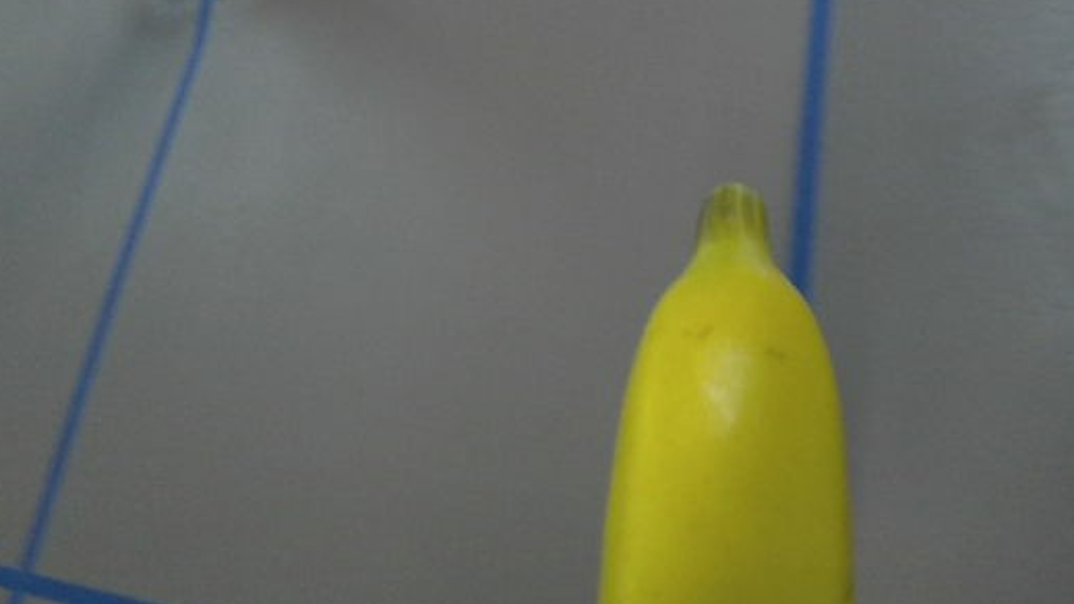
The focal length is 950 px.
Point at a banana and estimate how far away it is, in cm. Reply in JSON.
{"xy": [725, 584], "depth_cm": 12.2}
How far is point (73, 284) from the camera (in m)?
0.637
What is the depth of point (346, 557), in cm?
46.3
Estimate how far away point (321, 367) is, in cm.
52.4
